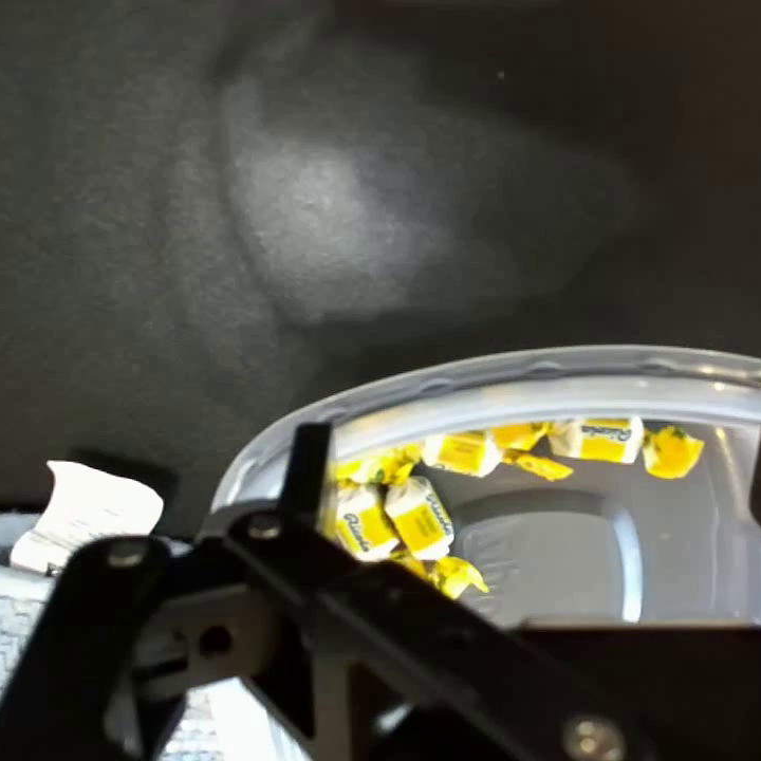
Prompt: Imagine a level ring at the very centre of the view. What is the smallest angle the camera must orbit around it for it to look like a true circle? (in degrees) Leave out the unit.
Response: 18

